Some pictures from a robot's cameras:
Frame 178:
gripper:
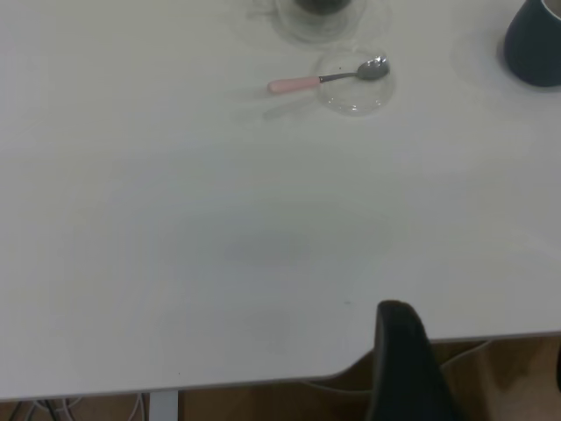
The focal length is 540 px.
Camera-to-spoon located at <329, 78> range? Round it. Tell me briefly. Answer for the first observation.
Close to 59 centimetres.
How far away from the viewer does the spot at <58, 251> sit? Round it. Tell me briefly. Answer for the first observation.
I'd estimate 49 centimetres.
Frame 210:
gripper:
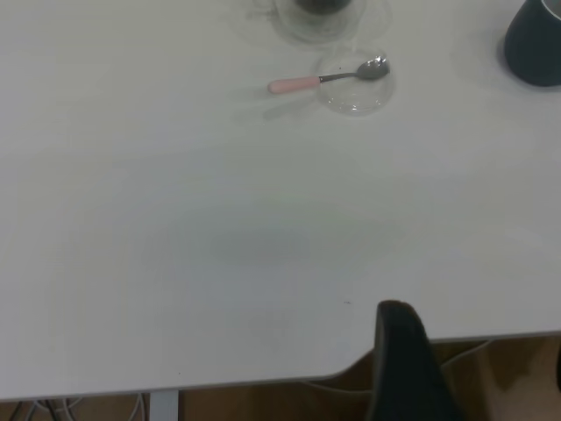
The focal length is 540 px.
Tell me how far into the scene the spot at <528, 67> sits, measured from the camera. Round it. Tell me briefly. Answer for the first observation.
Estimated at 57 centimetres.
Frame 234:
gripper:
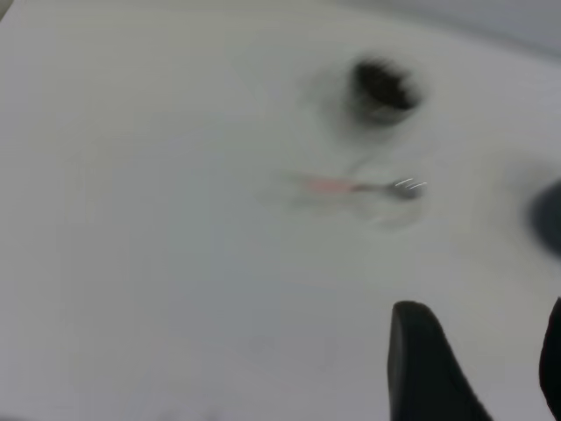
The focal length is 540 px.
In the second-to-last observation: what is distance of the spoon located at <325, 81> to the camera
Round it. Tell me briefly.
Somewhere near 58 centimetres.
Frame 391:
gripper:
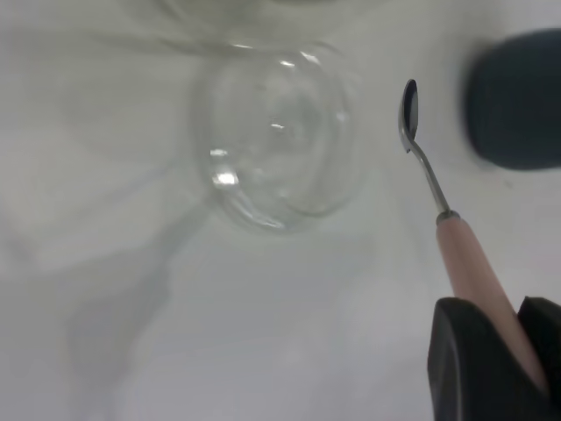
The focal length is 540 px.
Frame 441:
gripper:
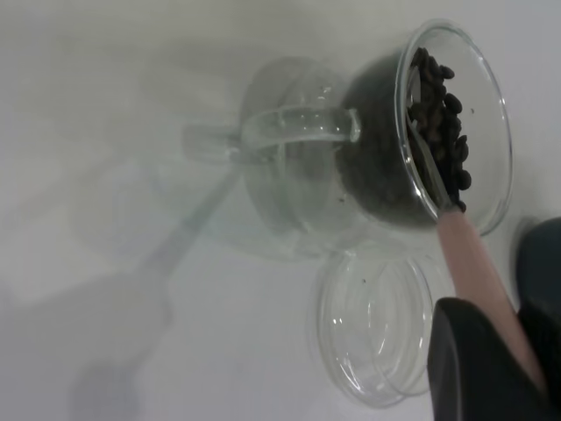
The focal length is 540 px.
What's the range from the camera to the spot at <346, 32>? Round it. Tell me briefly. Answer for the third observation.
Roughly 66 centimetres from the viewpoint.
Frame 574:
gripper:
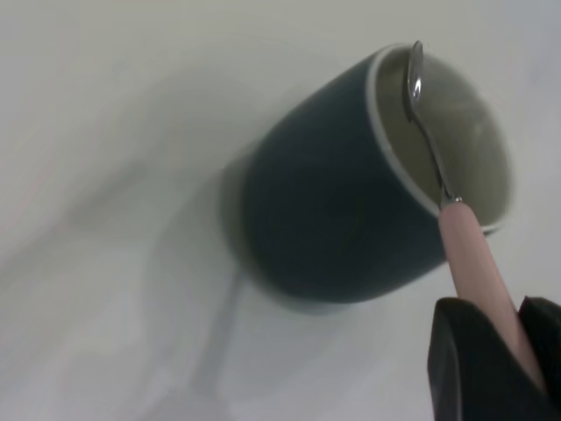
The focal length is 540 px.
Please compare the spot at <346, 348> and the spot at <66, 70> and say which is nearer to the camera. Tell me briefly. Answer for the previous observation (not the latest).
The nearer one is the spot at <66, 70>.
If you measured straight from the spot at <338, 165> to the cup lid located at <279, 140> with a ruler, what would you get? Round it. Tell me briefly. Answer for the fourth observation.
Around 4 centimetres.
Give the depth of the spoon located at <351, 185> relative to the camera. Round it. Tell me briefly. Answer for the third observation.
Maybe 58 centimetres.
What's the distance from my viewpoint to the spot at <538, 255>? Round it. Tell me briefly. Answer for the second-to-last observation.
40 centimetres.
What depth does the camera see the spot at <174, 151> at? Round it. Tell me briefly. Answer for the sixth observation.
Looks like 25 centimetres.
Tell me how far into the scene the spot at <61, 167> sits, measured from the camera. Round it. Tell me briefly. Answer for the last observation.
The camera is 22 centimetres from the spot at <61, 167>.
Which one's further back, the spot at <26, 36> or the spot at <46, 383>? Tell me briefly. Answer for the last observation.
The spot at <26, 36> is the more distant one.
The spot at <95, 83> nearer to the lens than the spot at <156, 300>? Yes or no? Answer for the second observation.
no
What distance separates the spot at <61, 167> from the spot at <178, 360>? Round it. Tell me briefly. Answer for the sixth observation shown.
Around 9 centimetres, point to point.
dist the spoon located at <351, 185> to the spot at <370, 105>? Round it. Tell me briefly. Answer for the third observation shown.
Around 9 centimetres.
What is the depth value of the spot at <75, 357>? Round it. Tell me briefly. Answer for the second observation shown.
Roughly 45 centimetres.
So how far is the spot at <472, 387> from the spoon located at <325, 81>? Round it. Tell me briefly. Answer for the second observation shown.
Roughly 92 centimetres.
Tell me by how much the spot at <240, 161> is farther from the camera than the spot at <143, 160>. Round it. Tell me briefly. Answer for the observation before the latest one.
I'd say 3 centimetres.
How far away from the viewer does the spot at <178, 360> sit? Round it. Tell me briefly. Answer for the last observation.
The camera is 21 centimetres from the spot at <178, 360>.
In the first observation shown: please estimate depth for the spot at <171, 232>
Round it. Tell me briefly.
About 50 centimetres from the camera.
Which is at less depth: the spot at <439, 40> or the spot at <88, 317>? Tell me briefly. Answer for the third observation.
That would be the spot at <88, 317>.
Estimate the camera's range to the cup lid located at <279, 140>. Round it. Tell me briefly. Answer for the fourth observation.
It's roughly 26 centimetres from the lens.
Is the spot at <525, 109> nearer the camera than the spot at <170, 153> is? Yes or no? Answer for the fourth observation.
no
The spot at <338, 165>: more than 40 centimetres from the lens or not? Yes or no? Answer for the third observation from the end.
no
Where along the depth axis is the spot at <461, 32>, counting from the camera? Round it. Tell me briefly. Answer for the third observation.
Close to 70 centimetres.
